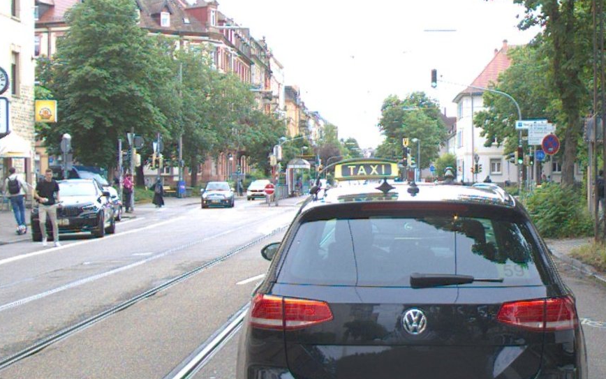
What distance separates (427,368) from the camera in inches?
195

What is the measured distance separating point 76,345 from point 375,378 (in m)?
6.31

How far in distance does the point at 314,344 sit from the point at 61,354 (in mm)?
5715

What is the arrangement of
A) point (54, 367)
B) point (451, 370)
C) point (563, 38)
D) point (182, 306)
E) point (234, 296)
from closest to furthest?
1. point (451, 370)
2. point (54, 367)
3. point (182, 306)
4. point (234, 296)
5. point (563, 38)

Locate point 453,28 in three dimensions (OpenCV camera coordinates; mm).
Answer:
(7512, -7666, 55850)

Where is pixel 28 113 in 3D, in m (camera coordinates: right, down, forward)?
(-13.29, -3.55, 56.69)

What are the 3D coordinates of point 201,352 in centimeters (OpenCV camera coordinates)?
(-89, 138, 1020)

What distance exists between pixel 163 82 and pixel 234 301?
64236 millimetres

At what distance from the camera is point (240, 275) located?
18312 millimetres

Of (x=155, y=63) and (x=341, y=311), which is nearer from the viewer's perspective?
(x=341, y=311)

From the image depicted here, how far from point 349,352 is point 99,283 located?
12909mm

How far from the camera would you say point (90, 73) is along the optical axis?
236 ft

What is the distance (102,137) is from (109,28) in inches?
318

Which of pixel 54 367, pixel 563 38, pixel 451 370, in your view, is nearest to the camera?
pixel 451 370

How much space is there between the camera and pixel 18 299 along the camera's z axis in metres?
15.1

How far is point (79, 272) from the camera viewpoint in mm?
19658

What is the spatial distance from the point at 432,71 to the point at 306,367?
48.2 m

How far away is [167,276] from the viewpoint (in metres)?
18.3

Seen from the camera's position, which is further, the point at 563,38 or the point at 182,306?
the point at 563,38

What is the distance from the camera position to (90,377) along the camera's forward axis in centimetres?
896

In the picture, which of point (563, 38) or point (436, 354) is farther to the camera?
point (563, 38)

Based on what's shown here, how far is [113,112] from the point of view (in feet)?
244

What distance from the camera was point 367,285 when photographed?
5.02 metres
